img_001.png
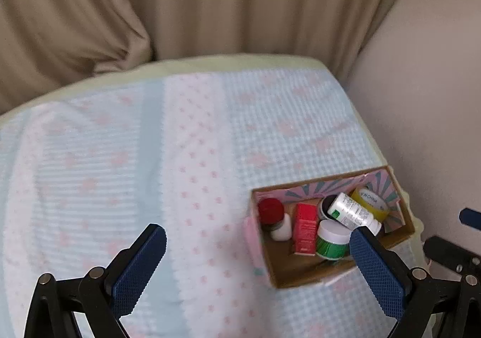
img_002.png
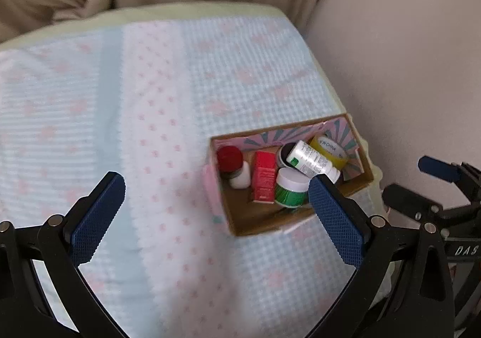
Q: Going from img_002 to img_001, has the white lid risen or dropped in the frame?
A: Dropped.
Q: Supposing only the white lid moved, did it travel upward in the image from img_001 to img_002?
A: Yes.
